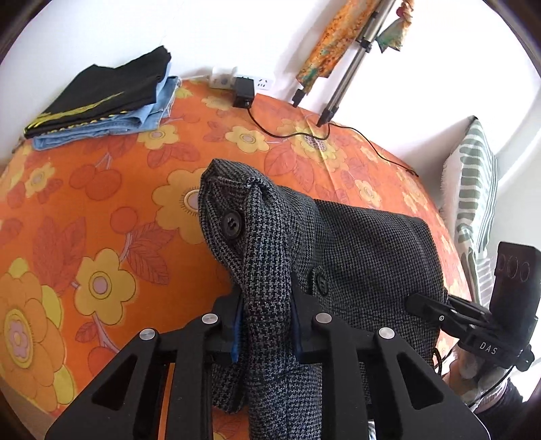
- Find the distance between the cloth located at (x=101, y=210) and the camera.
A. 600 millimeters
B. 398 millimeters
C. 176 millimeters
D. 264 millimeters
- C
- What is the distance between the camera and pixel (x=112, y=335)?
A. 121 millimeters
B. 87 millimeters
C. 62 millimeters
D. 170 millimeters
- A
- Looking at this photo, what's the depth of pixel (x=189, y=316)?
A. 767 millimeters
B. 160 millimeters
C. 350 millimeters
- B
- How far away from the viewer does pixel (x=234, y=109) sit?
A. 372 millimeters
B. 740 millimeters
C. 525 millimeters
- A
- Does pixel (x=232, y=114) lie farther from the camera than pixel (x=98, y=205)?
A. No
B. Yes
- B
